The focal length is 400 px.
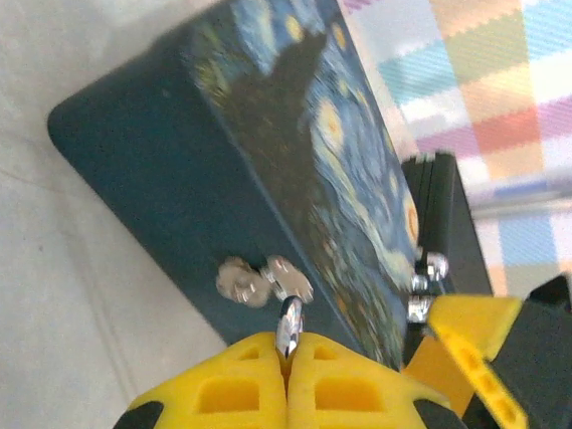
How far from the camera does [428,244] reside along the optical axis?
369mm

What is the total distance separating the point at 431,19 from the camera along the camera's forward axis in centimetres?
47.3

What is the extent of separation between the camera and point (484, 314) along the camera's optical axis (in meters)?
0.178

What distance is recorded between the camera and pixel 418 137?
663mm

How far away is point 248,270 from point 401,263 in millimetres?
104

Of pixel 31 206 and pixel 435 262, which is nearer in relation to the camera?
pixel 31 206

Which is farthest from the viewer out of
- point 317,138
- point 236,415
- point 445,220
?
point 445,220

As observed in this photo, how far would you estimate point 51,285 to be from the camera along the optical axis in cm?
13.2

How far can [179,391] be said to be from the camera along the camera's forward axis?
0.066 m

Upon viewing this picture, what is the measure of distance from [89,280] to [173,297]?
40 millimetres

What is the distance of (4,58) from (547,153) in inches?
29.98

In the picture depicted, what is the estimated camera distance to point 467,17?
467 millimetres

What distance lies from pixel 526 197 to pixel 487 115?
0.259m

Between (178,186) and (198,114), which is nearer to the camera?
(198,114)

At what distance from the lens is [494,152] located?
2.228 ft

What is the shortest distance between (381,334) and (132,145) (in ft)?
0.419

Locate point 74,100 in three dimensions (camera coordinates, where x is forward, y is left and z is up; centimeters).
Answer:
(12.8, 7.0, 3.8)

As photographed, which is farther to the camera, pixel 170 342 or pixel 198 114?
pixel 170 342

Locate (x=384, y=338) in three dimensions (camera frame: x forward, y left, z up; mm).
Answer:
(177, -44, -55)

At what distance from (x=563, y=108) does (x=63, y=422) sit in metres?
0.695

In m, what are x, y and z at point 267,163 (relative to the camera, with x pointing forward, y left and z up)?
(0.120, 0.006, 0.016)

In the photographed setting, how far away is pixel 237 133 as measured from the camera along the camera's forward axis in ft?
0.360

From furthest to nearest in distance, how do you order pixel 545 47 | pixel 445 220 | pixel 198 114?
pixel 545 47 > pixel 445 220 > pixel 198 114
